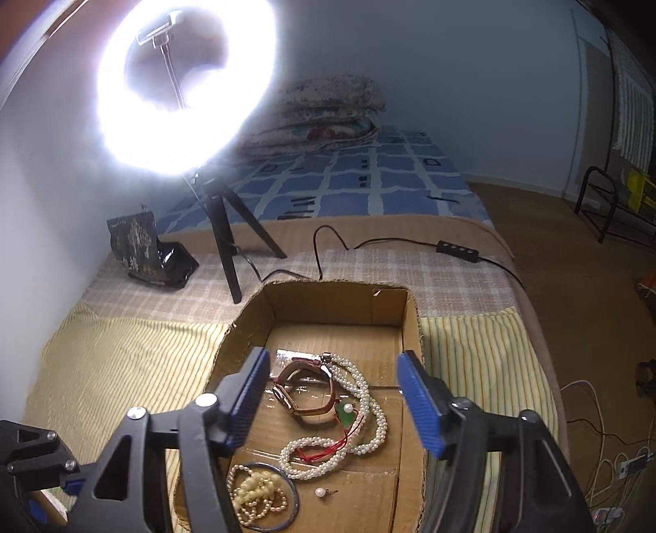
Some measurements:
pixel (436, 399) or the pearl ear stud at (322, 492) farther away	The pearl ear stud at (322, 492).
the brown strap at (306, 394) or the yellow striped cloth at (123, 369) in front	The brown strap.
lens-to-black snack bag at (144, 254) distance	0.37 meters.
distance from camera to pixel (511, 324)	0.25 meters.
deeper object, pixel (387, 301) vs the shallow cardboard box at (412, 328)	Pixel (387, 301).
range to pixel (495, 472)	0.14 meters.
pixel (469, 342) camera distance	0.25 meters.
